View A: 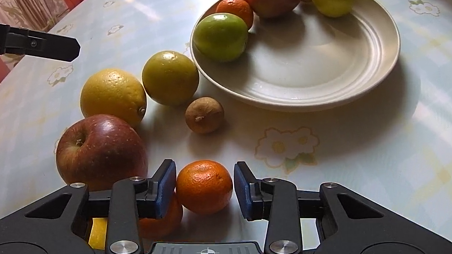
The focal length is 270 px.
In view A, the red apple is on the left.
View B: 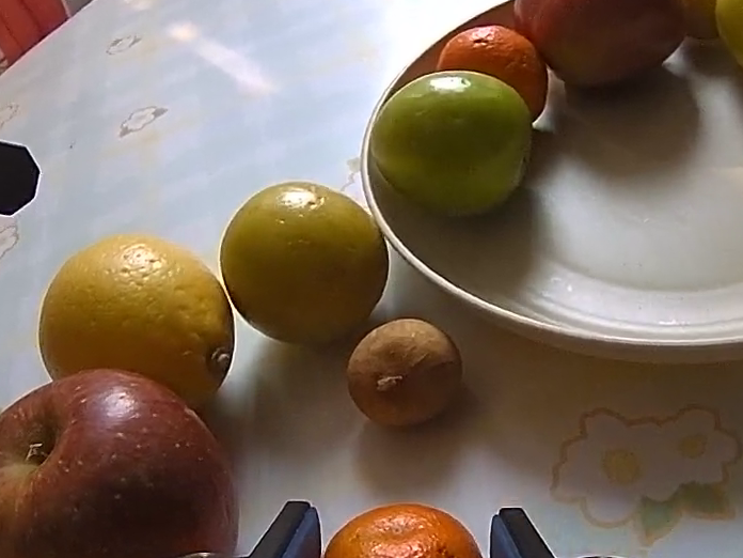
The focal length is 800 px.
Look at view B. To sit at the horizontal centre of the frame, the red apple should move right.
